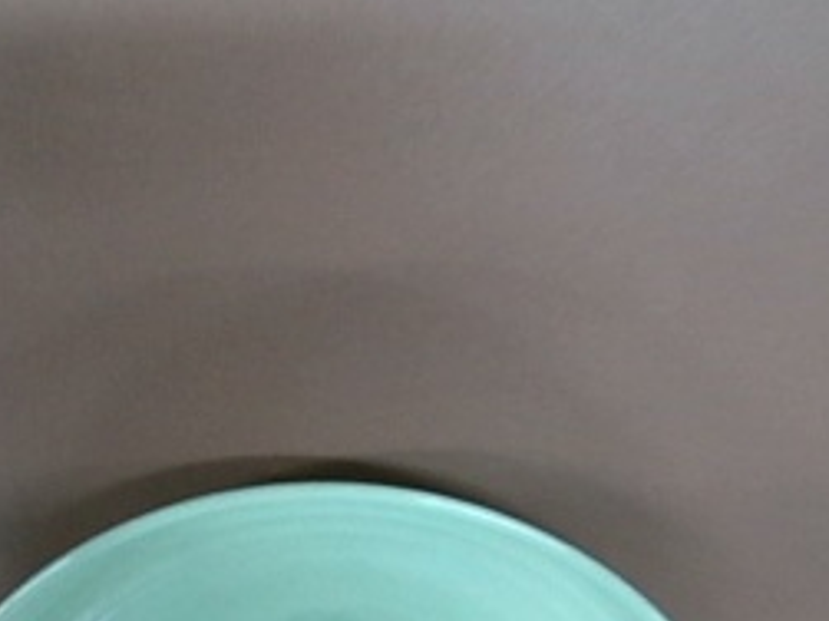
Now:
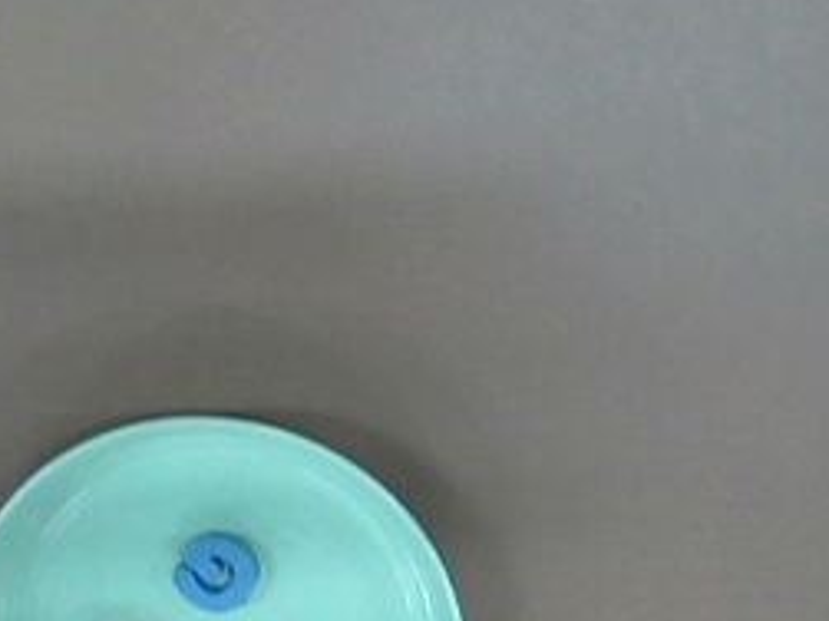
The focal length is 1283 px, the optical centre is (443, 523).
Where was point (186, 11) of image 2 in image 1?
out of view
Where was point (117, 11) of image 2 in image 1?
out of view
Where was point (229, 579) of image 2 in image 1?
out of view
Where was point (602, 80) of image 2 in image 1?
out of view
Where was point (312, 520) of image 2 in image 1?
out of view
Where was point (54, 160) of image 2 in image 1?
[33, 6]
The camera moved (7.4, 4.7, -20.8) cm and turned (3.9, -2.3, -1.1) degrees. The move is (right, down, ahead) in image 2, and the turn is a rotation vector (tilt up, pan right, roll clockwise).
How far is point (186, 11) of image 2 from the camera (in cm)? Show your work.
Match in image 1: out of view, so can't triangulate
Depth: about 45.1 cm
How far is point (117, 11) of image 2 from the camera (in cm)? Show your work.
Match in image 1: out of view, so can't triangulate
Depth: about 45.1 cm
